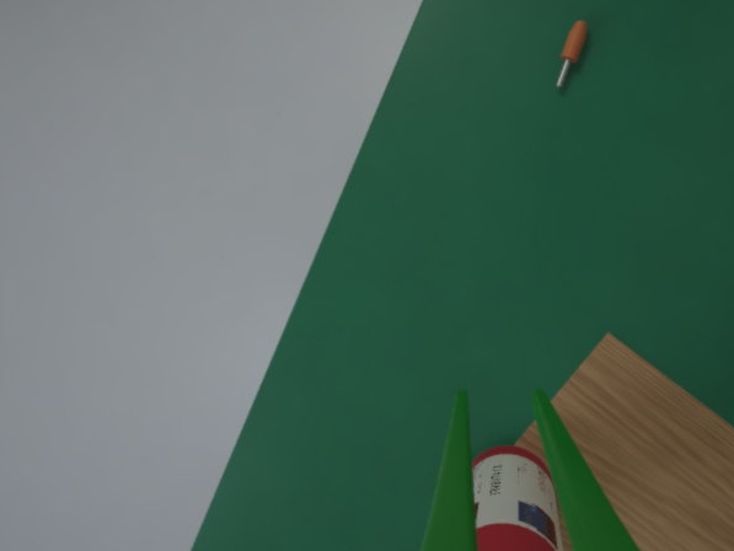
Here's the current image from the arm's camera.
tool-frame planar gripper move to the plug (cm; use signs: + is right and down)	[+7, -9]
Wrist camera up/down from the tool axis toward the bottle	down
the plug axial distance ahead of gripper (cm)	27
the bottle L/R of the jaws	right
